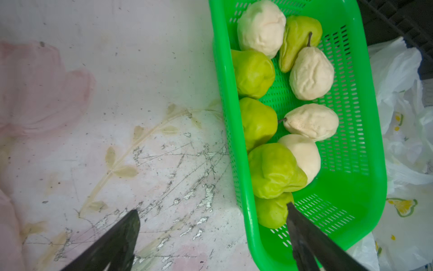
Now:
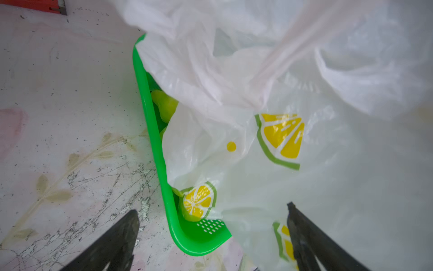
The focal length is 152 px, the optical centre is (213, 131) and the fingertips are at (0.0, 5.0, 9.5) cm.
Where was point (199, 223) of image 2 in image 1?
[274, 231]
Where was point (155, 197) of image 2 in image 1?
[220, 185]
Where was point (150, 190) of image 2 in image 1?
[215, 177]
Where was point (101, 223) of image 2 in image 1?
[165, 206]
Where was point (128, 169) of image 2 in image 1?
[193, 150]
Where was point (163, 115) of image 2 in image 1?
[240, 83]
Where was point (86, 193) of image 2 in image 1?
[150, 172]
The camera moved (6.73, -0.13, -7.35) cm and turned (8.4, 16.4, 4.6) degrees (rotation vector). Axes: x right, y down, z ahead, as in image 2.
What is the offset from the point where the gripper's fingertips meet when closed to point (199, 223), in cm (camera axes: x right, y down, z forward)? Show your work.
In image 1: (274, 231)
Lens distortion: small
Corrected for the turn = (274, 231) rotated by (-8.4, -16.4, -4.6) degrees = (240, 253)
Parallax in x = 240 - 199 = 41 px
Pixels from centre = 240 - 213 = 27 px
Depth = (focal length * move right - pixels from centre * move ahead) / parallax = (152 * 6.73 - 27 * (-7.35)) / 41 = (1022.96 - (-198.45)) / 41 = 1221.41 / 41 = 29.8 cm
Right of the camera ~ -2.8 cm
Down from the camera ~ 16.9 cm
From the fingertips = (right, down, depth) - fingertips = (-2.8, 16.9, 29.8) - (0.0, 5.0, 9.5) = (-2.8, 11.9, 20.3) cm
Would the fingertips close on that exact spot? no
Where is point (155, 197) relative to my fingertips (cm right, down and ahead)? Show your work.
In image 1: (220, 185)
Lens distortion: small
Corrected for the turn = (220, 185) rotated by (-8.4, -16.4, -4.6) degrees = (180, 215)
Parallax in x = 180 - 155 = 25 px
Pixels from centre = 180 - 213 = -33 px
Depth = (focal length * move right - pixels from centre * move ahead) / parallax = (152 * 6.73 - (-33) * (-7.35)) / 25 = (1022.96 - 242.55) / 25 = 780.41 / 25 = 31.2 cm
Right of the camera ~ -11.9 cm
Down from the camera ~ 12.5 cm
From the fingertips = (right, down, depth) - fingertips = (-11.9, 12.5, 31.2) - (0.0, 5.0, 9.5) = (-11.9, 7.5, 21.7) cm
Would the fingertips close on that exact spot? no
